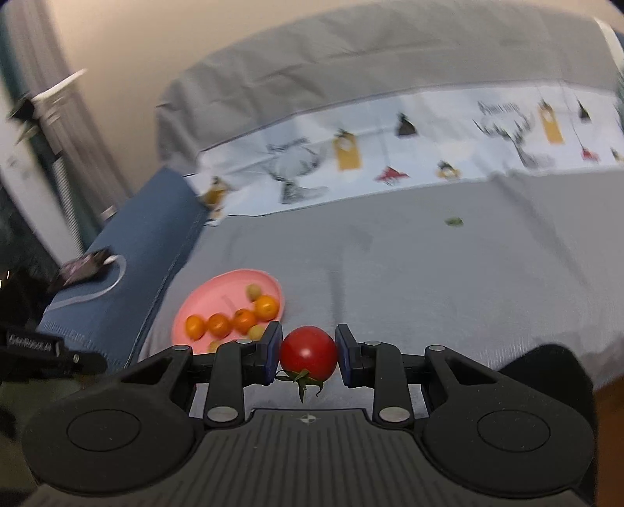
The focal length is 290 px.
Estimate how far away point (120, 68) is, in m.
0.727
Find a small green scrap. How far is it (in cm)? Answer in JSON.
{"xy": [456, 222], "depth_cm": 48.5}
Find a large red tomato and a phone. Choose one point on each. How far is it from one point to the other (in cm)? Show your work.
Large red tomato: at (308, 354), depth ~ 11.9 cm
Phone: at (89, 266), depth ~ 41.6 cm
Gap in the image plane ~ 39.6 cm
Depth gap = 41.6 - 11.9 = 29.7 cm
Straight-line distance = sqrt(gap in the image plane**2 + depth gap**2) = sqrt(39.6**2 + 29.7**2) = 49.5 cm
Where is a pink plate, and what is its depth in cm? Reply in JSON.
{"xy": [222, 295], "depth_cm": 51.0}
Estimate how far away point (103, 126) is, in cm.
88.7
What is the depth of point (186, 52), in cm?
70.8
